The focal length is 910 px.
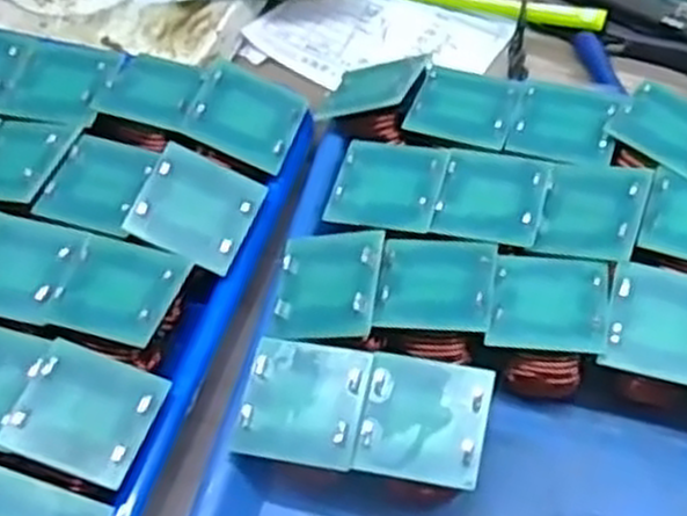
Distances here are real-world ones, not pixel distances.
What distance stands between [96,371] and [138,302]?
3.2 centimetres

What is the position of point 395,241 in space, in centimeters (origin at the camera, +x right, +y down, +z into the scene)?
(2.2, -0.7, 38.2)

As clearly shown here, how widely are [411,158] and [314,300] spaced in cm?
7.9

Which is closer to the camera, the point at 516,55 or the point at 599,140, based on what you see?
the point at 599,140

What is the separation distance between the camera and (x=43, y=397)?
1.169ft

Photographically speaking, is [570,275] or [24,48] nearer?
[570,275]

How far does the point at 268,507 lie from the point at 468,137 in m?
0.18

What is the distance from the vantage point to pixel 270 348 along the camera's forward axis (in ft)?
1.17

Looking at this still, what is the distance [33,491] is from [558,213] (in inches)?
8.99

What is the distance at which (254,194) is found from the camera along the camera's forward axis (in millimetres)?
410

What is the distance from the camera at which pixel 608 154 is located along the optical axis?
0.39 metres

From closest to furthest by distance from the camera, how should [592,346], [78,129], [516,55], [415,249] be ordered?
[592,346] < [415,249] < [78,129] < [516,55]

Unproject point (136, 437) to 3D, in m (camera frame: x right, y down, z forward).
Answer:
(-0.077, 0.067, 0.353)

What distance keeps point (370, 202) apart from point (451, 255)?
43 mm

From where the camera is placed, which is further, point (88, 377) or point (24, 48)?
point (24, 48)

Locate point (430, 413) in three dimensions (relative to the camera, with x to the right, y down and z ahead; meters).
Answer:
(0.033, 0.058, 0.337)

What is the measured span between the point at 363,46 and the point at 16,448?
282 mm

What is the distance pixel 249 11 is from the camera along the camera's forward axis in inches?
20.56

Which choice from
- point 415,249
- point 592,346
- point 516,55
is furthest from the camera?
point 516,55

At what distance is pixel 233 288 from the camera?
403mm

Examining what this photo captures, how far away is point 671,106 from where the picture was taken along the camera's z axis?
0.40 meters

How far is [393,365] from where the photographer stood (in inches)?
13.71

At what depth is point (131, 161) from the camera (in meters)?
0.44
